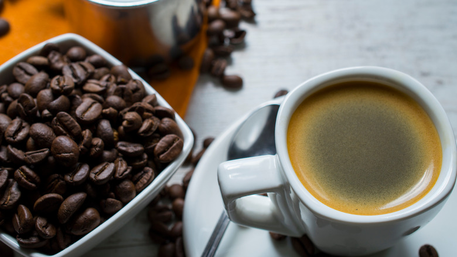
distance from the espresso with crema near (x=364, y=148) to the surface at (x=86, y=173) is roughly 102 mm
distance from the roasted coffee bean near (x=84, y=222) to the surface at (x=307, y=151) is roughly 86 mm
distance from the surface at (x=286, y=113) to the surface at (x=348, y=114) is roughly 23 mm
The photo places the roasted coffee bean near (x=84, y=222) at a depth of 236 mm.
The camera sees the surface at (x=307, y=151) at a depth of 215 mm.
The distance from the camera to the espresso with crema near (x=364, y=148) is 213 mm.
